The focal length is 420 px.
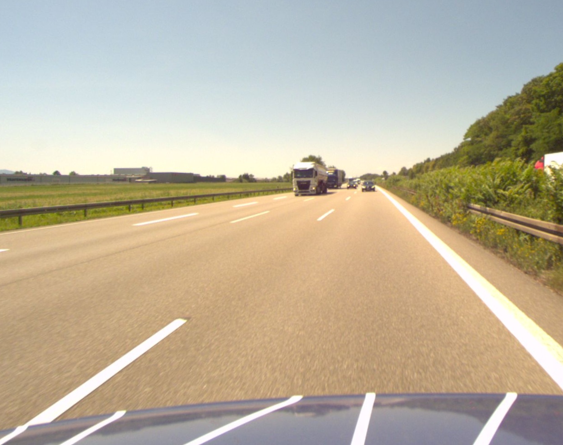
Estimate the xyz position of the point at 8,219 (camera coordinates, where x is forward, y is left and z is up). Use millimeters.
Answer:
(19831, 10626, 274)

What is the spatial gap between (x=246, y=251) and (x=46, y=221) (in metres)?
16.5

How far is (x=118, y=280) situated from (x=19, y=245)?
25.8ft

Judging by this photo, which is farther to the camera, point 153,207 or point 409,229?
point 153,207

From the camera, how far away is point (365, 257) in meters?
8.81

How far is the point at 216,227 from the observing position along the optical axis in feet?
55.6

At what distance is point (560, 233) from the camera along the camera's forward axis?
669 cm

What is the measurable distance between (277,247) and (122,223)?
12035 mm

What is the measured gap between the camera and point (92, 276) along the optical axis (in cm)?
890

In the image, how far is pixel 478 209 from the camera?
11.6 m

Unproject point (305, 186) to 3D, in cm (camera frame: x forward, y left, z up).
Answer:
(4707, -317, 407)

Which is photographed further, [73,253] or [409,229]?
[409,229]

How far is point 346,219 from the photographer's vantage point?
17.2 meters

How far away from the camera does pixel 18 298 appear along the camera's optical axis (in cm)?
757

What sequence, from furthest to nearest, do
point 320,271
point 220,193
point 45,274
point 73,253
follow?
point 220,193 > point 73,253 > point 45,274 > point 320,271

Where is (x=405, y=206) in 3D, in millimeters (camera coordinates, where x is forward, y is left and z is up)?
(23016, -7247, 869)

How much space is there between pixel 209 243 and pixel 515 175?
8625mm

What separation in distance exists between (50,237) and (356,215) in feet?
37.0

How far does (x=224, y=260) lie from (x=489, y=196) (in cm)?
672

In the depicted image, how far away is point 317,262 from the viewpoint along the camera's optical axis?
8683mm

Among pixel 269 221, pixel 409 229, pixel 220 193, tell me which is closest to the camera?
pixel 409 229

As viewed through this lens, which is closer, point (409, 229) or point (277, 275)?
point (277, 275)

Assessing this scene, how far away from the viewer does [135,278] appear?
8.45m
